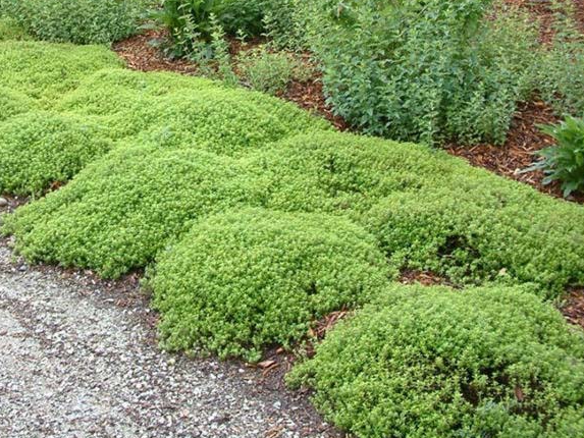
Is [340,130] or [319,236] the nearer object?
[319,236]

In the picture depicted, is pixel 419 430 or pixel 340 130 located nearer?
pixel 419 430

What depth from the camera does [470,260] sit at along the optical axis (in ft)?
16.1

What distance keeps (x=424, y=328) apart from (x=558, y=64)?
3.06m

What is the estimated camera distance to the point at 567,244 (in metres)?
4.87

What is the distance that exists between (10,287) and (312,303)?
1.96 metres

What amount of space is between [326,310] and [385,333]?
47 centimetres

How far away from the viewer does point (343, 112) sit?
6400 millimetres

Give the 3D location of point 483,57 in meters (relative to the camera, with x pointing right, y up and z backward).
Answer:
(1.58, 1.33, -6.69)

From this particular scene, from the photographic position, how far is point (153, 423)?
4053mm

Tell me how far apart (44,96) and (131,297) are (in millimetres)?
2909

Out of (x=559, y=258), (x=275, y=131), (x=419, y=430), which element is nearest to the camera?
(x=419, y=430)

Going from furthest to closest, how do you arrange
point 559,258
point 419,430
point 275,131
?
1. point 275,131
2. point 559,258
3. point 419,430

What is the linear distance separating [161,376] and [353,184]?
2.03m

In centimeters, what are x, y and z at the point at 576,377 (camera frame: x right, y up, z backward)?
(136, -76, -392)

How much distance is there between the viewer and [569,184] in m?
5.58

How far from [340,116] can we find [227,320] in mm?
2567

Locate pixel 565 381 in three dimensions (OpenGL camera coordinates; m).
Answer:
(1.31, -0.78, -3.93)

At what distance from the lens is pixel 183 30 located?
7572 mm

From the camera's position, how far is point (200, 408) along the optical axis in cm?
415

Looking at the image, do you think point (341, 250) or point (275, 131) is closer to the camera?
point (341, 250)

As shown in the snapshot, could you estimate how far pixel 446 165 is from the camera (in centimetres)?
574

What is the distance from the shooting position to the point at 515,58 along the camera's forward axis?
666 cm
